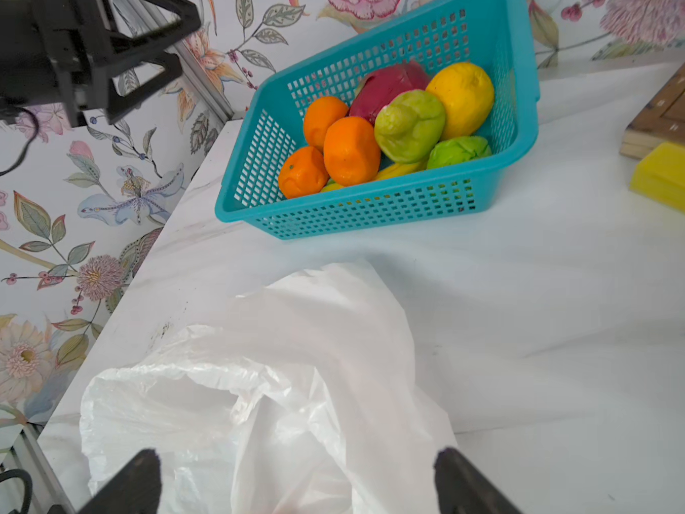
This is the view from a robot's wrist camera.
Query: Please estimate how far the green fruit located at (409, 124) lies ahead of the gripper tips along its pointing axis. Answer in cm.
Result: About 31.9 centimetres along the axis.
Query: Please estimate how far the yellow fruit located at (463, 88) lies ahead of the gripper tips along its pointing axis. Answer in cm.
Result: About 34.7 centimetres along the axis.
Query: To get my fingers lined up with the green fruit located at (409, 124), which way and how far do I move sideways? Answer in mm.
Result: 125 millimetres right, more or less.
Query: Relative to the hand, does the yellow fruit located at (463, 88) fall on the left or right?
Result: Right, that's it.
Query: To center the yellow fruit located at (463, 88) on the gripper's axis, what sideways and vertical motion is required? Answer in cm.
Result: You'd move 18.8 centimetres right and 9.0 centimetres up.
